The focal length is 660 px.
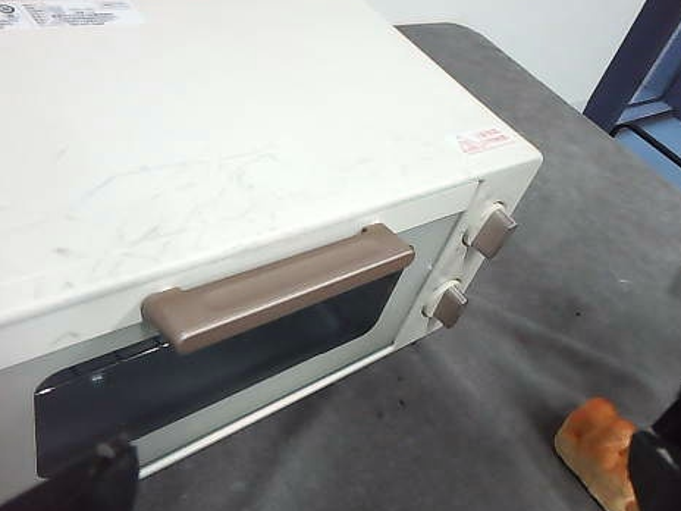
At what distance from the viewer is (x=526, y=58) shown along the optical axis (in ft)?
4.48

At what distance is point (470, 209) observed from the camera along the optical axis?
418 mm

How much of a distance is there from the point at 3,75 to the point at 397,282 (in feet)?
0.79

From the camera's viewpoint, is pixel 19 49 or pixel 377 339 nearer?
pixel 19 49

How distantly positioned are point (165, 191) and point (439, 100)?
0.21m

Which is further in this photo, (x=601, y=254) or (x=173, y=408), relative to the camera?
(x=601, y=254)

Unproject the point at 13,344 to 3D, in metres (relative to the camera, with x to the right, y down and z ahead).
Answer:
(-0.116, 0.032, 0.247)

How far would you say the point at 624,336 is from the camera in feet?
2.15

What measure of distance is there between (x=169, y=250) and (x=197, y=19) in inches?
8.19

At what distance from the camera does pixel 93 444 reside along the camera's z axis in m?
0.33

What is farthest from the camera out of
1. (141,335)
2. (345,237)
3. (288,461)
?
(288,461)

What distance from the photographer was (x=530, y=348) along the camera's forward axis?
604mm

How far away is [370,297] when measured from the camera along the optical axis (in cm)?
42.5

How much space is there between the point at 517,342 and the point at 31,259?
1.487 ft

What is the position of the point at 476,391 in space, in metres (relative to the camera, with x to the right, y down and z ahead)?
(0.114, 0.114, 0.546)

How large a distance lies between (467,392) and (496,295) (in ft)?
0.45

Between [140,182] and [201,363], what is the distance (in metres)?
0.10

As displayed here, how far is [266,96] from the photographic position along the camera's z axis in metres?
0.38

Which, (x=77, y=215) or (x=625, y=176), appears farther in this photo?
(x=625, y=176)

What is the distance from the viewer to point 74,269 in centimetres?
25.6

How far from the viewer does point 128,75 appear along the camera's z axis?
1.179 feet

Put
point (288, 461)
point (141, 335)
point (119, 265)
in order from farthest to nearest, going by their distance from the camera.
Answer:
point (288, 461) > point (141, 335) > point (119, 265)

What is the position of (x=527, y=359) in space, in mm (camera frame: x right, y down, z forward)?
(170, 94, 593)
